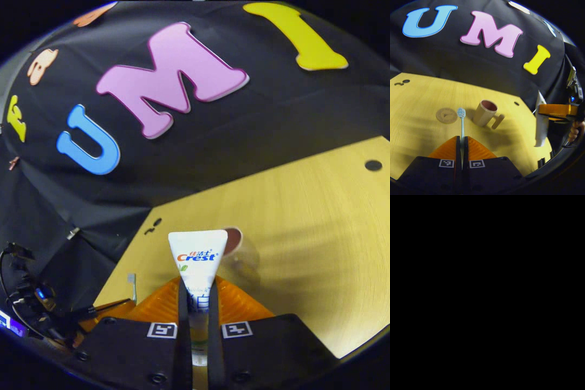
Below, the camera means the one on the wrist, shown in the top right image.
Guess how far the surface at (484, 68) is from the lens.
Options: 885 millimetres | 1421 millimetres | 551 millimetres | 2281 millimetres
551 millimetres
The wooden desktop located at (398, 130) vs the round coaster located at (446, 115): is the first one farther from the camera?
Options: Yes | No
No
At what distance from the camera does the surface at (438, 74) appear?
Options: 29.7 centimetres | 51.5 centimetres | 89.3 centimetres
51.5 centimetres
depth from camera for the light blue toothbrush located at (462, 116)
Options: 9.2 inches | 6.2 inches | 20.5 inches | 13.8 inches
6.2 inches
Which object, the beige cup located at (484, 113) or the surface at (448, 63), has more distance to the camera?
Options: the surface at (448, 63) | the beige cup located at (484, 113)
the surface at (448, 63)
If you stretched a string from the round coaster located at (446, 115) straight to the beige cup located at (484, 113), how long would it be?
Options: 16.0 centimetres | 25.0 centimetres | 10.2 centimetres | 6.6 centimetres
16.0 centimetres
